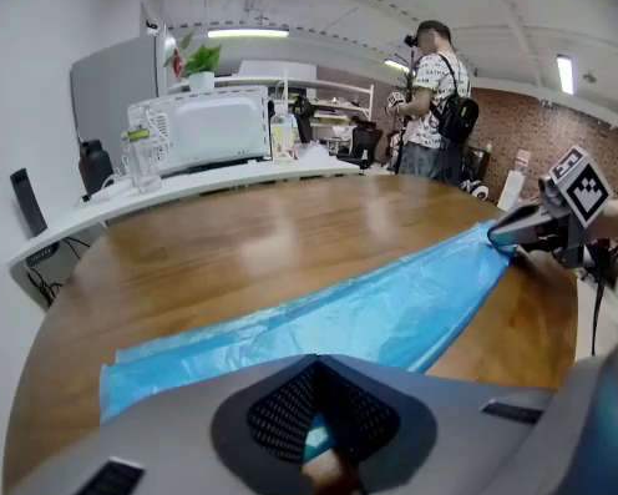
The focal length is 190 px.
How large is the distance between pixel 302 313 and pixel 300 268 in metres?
0.064

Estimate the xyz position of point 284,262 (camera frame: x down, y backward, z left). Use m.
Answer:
(0.017, -0.209, 0.027)

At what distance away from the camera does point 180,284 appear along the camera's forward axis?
17.4cm

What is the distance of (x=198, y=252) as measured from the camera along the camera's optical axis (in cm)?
22.4

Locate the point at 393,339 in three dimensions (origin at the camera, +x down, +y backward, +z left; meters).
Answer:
(0.068, -0.123, -0.063)

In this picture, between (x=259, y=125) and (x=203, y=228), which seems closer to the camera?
(x=203, y=228)

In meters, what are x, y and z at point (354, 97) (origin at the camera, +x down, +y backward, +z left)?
(-3.139, -3.334, -0.925)

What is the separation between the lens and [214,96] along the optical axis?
0.461 metres

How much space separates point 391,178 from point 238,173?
46.0cm

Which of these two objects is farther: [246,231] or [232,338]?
[246,231]

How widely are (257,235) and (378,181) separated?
0.413 meters

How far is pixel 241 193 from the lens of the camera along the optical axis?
406mm

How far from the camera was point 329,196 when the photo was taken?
15.54 inches

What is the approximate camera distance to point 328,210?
0.332 meters

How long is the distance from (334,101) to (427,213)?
3.996 m

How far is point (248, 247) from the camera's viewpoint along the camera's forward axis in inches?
9.22

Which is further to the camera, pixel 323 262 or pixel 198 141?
pixel 198 141

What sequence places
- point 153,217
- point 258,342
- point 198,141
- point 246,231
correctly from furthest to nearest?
point 198,141
point 153,217
point 246,231
point 258,342

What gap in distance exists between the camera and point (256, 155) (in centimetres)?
61.2

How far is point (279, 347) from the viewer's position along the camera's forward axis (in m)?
0.120

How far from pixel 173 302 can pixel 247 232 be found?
0.139 metres

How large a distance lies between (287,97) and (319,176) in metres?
3.213

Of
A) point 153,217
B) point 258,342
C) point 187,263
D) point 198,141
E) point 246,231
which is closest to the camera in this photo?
point 258,342
